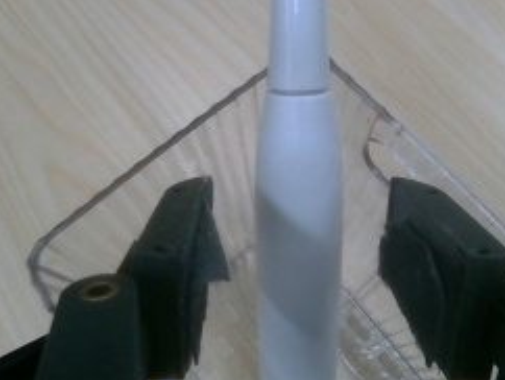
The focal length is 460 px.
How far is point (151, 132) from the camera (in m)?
0.243
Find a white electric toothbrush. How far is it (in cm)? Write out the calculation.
Position in the image: (297, 214)
Edge pixels: (255, 181), (341, 181)
Span in the image = 341 - 255 = 86 px
True span ≈ 2.1 cm
Distance = focal length * true span / span in the image = 460 * 2.1 / 86 = 11.2 cm
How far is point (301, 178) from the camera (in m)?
0.108
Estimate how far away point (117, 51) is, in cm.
26.5
